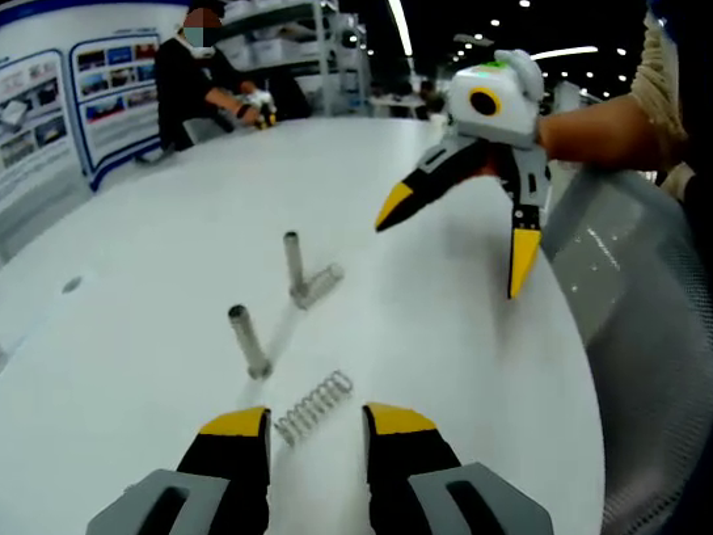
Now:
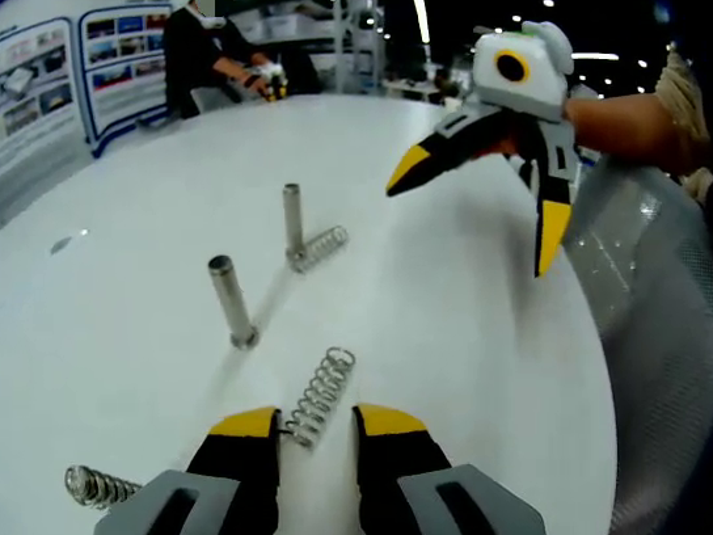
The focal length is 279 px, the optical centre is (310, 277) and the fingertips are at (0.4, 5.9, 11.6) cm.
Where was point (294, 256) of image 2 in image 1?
[297, 294]
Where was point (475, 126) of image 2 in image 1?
[453, 159]
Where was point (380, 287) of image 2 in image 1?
[376, 316]
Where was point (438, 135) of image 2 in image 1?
[420, 171]
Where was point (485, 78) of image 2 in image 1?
[461, 112]
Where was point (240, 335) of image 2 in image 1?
[256, 367]
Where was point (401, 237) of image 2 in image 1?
[393, 267]
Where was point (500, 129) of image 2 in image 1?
[478, 157]
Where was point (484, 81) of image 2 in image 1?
[460, 116]
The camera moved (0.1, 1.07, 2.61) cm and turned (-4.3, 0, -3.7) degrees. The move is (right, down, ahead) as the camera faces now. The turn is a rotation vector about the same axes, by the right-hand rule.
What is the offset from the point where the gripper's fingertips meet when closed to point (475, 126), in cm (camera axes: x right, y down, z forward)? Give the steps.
Match in image 1: (453, 159)
Lens distortion: too large to triangulate
Estimated depth ≈ 16.8 cm
Right of the camera ≈ 13.0 cm
Down from the camera ≈ -12.0 cm
Offset = (right, down, depth) − fingertips = (13.0, -12.0, 16.8) − (0.4, 5.9, 11.6) = (12.6, -17.9, 5.2) cm
Would the fingertips close on that exact spot? no
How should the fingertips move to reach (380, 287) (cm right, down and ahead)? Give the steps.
Match in image 1: (376, 316)
Lens distortion: too large to triangulate
Estimated depth ≈ 18.6 cm
Right of the camera = (x − centre x) × depth / focal length = (380 − 310) × 18.6 / 279 = 4.7 cm
Down from the camera = (y − centre y) × depth / focal length = (287 − 277) × 18.6 / 279 = 0.7 cm
Offset = (right, down, depth) − fingertips = (4.7, 0.7, 18.6) − (0.4, 5.9, 11.6) = (4.3, -5.2, 7.0) cm
Would the fingertips close on that exact spot? no
